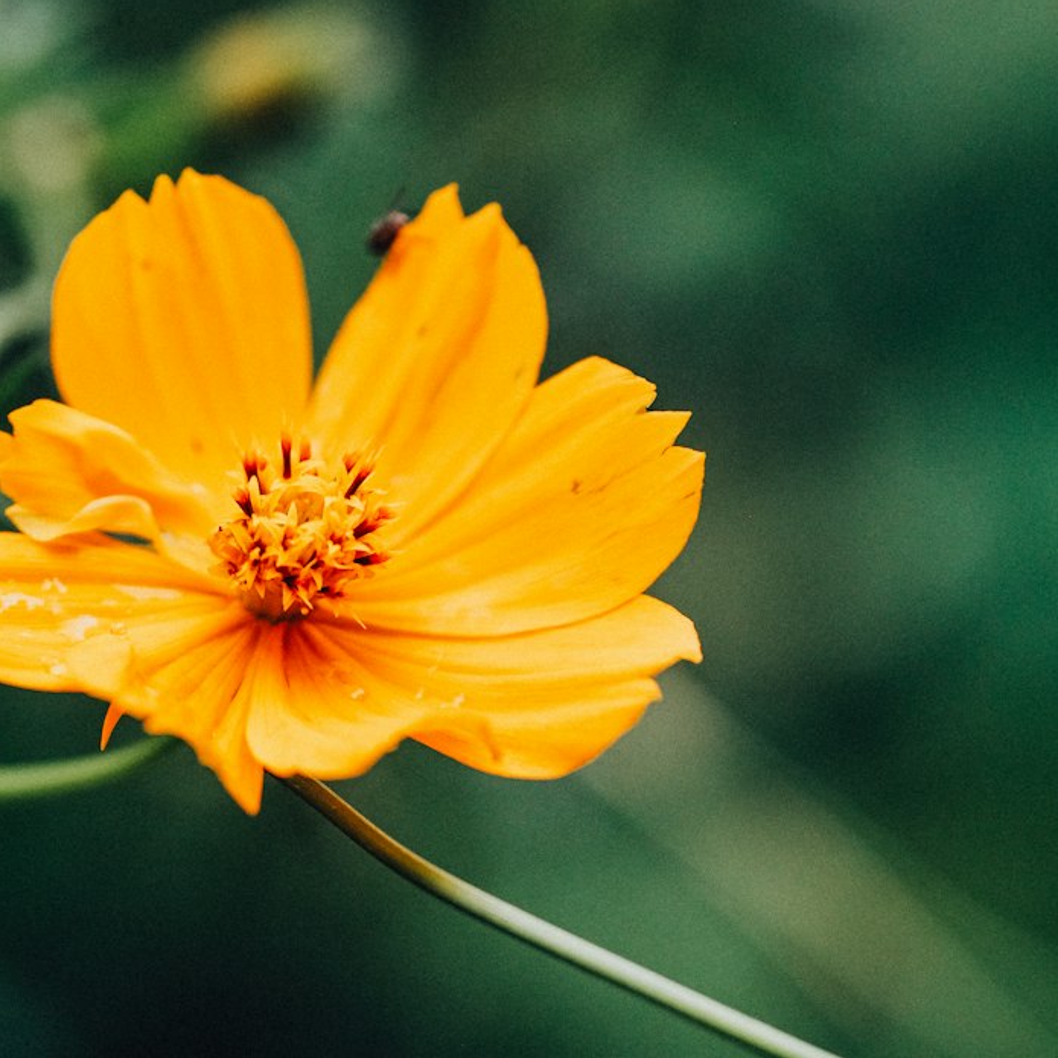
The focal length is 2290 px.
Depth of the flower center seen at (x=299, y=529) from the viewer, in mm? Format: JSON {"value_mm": 161}
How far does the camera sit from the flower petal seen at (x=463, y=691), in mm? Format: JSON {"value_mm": 149}
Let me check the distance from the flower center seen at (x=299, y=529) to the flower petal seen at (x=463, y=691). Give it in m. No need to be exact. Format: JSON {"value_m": 0.02}
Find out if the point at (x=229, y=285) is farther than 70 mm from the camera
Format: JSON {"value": true}
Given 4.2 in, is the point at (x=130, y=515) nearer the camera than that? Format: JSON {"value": false}
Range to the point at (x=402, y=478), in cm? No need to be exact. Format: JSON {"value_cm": 17}
